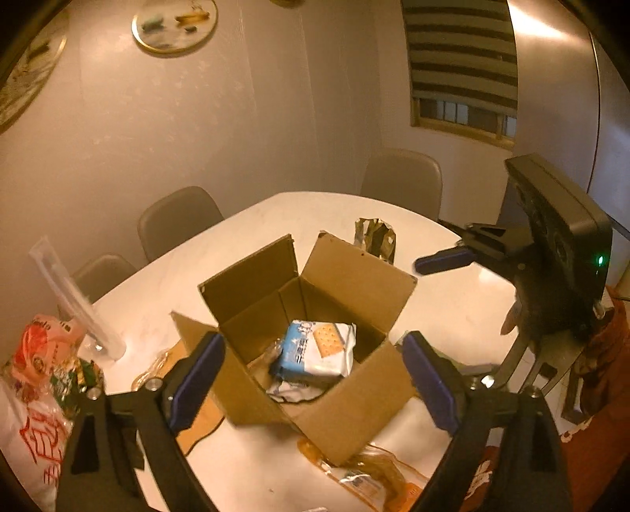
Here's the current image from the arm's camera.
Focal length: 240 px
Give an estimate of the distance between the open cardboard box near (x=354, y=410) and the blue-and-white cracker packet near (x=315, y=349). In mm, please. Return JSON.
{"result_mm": 85}
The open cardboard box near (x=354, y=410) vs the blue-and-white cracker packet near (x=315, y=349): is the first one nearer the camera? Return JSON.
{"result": true}
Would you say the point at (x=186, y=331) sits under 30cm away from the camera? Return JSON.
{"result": true}
